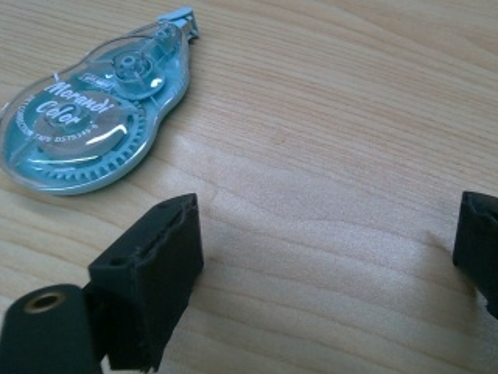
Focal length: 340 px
> Longest side of the teal correction tape dispenser located at (77, 125) — how long? Reply in plain English.
Approximately 72 mm.
